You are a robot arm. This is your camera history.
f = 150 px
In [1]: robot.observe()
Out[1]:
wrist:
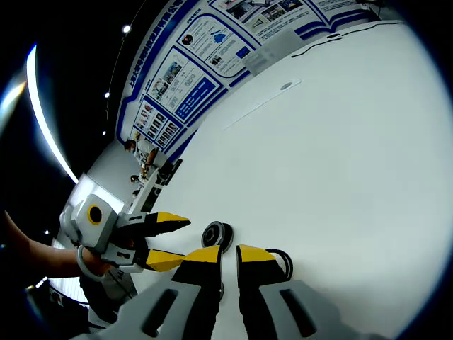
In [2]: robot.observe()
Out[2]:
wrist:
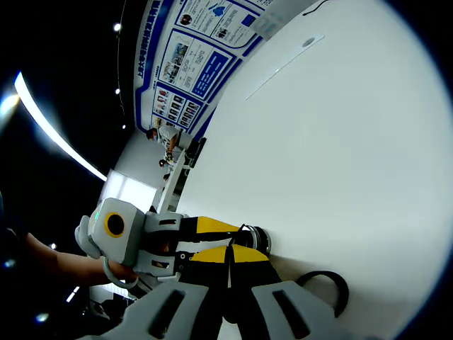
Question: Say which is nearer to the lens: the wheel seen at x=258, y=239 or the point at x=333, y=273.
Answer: point at x=333, y=273

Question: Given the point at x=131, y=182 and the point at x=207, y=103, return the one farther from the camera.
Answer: point at x=131, y=182

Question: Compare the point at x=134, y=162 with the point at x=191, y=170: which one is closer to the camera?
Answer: point at x=191, y=170

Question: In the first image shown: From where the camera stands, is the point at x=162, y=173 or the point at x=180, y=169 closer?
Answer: point at x=180, y=169

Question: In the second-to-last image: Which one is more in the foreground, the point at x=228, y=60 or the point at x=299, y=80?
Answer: point at x=299, y=80

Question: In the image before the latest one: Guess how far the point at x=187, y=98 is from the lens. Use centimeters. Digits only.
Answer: 224

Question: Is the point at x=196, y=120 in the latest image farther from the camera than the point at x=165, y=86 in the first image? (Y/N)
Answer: Y

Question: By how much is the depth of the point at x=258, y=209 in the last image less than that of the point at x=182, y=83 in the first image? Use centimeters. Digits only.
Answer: 184

